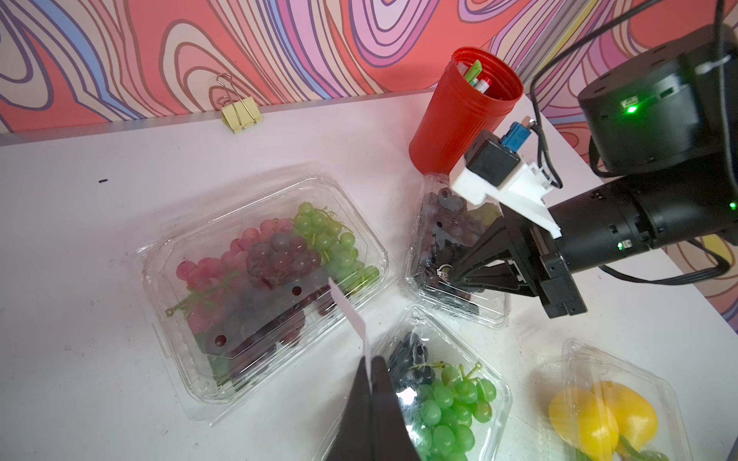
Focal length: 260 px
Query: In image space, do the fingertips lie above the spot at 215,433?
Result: yes
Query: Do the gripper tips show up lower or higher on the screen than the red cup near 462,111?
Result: lower
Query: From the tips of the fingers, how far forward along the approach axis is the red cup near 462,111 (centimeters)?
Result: 31.3 centimeters
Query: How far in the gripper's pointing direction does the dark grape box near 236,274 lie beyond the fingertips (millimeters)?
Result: 145 millimeters
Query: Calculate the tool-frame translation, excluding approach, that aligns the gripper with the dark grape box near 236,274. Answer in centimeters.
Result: 13.2 centimeters left; 6.7 centimeters down
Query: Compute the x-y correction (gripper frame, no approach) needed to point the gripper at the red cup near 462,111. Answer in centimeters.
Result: 12.4 centimeters right; 6.0 centimeters up
